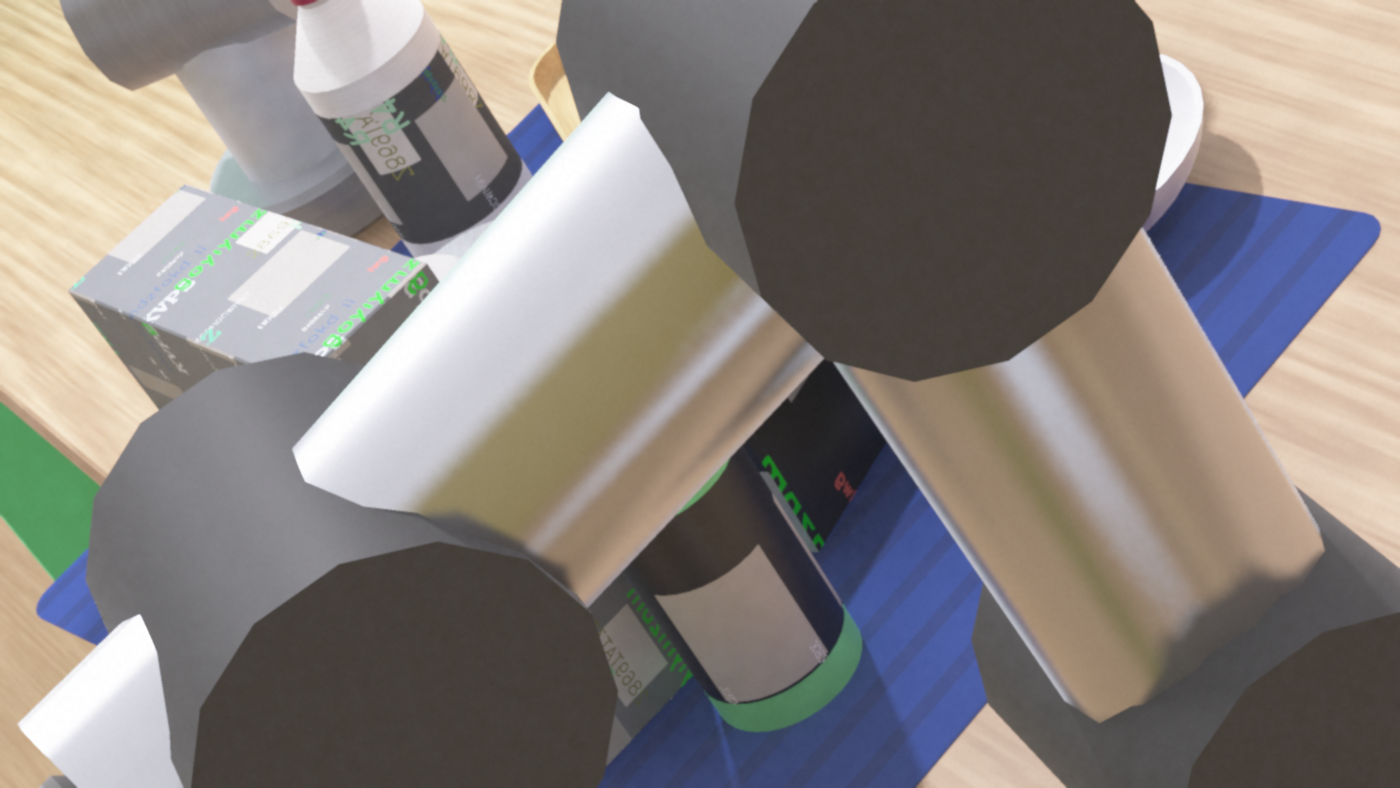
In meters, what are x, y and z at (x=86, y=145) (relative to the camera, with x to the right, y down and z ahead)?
(-0.345, -0.140, 1.811)

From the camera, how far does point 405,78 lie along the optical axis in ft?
4.77

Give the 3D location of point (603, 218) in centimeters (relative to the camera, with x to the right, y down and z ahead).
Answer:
(-2.1, -3.9, 71.6)

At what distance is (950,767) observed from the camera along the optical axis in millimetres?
1089

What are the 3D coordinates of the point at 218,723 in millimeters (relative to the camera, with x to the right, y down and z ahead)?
(-108, 74, 721)

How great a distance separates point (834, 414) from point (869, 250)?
1.746ft

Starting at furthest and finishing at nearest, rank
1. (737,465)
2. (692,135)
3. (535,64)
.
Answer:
(535,64), (737,465), (692,135)

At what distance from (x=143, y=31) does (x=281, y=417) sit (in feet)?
2.53

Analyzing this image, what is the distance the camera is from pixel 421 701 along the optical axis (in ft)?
2.42

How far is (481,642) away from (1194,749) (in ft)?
0.58

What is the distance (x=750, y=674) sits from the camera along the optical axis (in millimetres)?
1130

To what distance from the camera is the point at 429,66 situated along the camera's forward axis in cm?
146.1

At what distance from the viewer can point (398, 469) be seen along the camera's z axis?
0.74 metres

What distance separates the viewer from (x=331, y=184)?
5.109ft

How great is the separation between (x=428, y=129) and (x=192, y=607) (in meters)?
0.74

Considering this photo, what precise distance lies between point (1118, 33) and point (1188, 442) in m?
0.12

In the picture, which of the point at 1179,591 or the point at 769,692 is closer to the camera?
the point at 1179,591

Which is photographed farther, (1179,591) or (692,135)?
(1179,591)

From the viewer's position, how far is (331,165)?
1566mm

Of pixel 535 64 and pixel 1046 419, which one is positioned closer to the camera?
pixel 1046 419

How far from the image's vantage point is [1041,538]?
76.8 cm

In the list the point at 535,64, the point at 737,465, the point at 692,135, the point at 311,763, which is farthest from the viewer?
the point at 535,64
